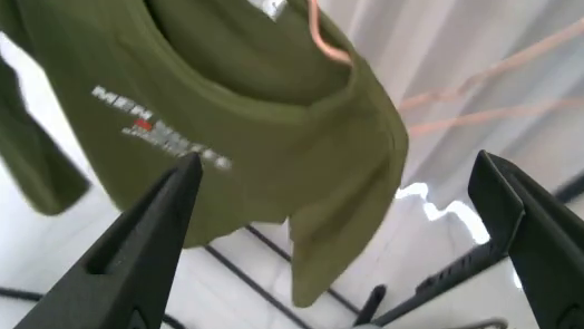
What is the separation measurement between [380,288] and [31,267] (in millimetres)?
1050

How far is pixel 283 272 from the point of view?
1168mm

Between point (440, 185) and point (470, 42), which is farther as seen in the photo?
point (440, 185)

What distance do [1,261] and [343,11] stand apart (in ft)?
4.199

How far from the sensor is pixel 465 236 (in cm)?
137.3

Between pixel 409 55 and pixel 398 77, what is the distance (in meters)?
0.095

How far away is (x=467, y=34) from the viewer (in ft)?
3.288

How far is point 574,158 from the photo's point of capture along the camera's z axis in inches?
39.69

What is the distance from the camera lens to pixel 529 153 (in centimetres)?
108.1

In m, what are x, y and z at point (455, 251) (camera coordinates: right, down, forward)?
(0.619, 0.329, 1.324)

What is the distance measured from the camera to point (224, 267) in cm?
115.2

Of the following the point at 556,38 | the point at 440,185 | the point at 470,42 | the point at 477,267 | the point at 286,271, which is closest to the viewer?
the point at 477,267

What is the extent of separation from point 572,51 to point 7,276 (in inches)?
63.47

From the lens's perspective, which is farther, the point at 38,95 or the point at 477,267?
the point at 38,95

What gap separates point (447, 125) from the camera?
1180 mm

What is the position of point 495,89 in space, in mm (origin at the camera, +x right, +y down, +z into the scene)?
(596, -219, 1024)

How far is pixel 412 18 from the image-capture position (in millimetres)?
1078

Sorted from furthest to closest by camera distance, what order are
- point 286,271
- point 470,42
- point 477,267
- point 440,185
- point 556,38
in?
point 440,185 → point 286,271 → point 470,42 → point 556,38 → point 477,267

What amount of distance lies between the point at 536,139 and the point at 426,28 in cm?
47.2

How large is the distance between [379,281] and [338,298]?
166mm

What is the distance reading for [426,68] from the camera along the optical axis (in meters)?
1.144

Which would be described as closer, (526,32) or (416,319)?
(526,32)

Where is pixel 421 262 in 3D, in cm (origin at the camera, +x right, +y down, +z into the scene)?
(47.2, 35.6, 127.5)
